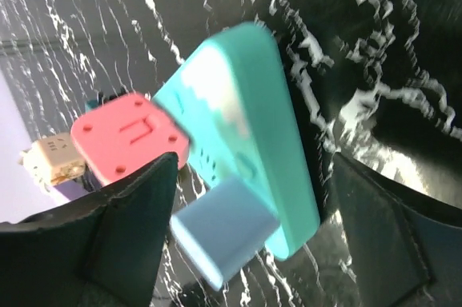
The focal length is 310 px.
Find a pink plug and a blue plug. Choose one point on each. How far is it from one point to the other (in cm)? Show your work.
Pink plug: at (130, 134), depth ≈ 19.5 cm
Blue plug: at (222, 231), depth ≈ 15.7 cm
Difference across the image ≈ 7.7 cm
Depth difference = 19.5 - 15.7 = 3.8 cm
Total distance = √(difference across the image² + depth difference²) = √(7.7² + 3.8²) = 8.6 cm
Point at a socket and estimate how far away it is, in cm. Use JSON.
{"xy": [255, 114], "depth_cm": 15.0}
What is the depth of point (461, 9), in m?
0.119
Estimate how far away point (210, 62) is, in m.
0.149
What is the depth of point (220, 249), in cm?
15.1
